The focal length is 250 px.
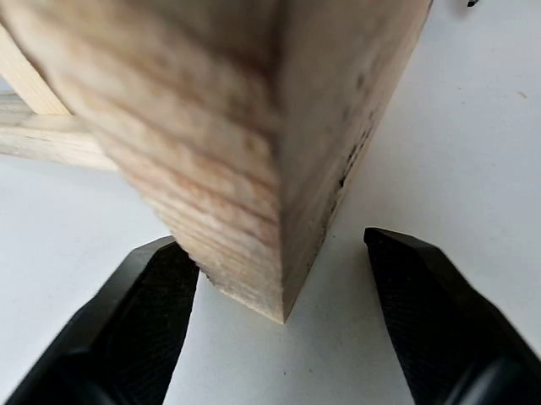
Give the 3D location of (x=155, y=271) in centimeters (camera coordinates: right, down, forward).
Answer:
(-3.1, 1.3, 6.4)

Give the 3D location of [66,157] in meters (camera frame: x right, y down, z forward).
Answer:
(-0.112, -0.032, 0.135)

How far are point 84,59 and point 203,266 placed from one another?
2.37 inches

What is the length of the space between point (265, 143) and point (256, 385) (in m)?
0.076

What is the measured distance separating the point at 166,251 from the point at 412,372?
0.071m

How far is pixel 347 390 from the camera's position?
0.254 ft

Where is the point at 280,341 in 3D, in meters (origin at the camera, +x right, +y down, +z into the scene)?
(0.001, 0.042, 0.087)

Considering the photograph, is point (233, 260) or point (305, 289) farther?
point (305, 289)

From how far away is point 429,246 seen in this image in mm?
68

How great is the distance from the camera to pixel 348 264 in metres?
0.099

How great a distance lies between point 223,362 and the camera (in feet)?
0.278

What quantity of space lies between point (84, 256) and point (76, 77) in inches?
3.94

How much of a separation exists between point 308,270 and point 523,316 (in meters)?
0.070

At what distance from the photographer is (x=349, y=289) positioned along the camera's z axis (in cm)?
9.4

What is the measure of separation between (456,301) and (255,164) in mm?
51

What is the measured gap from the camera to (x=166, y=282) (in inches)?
2.72

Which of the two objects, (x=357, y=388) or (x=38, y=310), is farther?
(x=38, y=310)

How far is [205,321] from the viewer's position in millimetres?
93

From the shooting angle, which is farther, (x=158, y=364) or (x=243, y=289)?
(x=243, y=289)

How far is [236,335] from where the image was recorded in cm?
8.9

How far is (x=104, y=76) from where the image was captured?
0.038m
